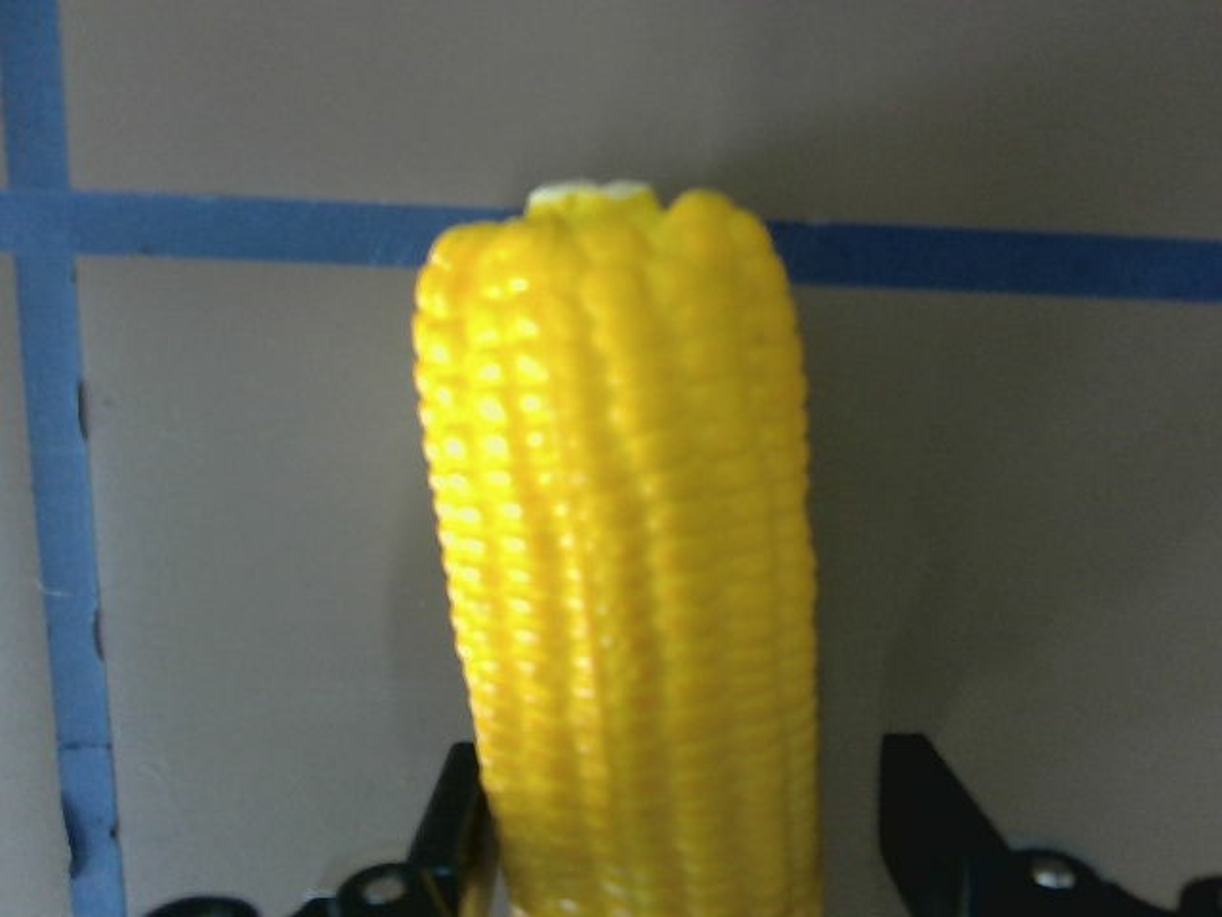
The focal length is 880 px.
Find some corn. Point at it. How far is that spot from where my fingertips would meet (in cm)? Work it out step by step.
Where the fingertips would meet: at (684, 778), depth: about 16.0 cm
Corn: at (613, 386), depth: about 10.4 cm
Ahead = object depth - fingertip depth = 10.4 - 16.0 = -5.6 cm
Right of the fingertips: about -1.2 cm
Down from the fingertips: about -6.7 cm
Total distance = sqrt(ahead^2 + right^2 + down^2) = sqrt((-5.6)^2 + (-1.2)^2 + (-6.7)^2) = 8.8 cm
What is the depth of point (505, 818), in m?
0.124
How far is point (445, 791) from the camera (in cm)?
12.9
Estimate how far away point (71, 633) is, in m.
0.154
